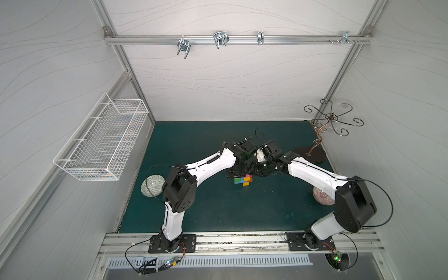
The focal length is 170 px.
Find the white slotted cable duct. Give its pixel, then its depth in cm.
(184, 260), 71.3 cm
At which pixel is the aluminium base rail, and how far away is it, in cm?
(350, 242), 68.9 cm
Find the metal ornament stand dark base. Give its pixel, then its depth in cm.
(310, 153), 102.9 cm
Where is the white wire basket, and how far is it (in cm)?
(101, 148), 69.5 cm
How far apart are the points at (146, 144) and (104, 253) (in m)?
0.616
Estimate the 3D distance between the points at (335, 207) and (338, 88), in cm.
82.9
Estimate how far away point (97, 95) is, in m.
0.741
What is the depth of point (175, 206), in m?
0.492
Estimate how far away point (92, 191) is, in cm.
69.9
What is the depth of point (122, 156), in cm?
62.3
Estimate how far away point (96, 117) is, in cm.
69.3
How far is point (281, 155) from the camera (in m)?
0.660
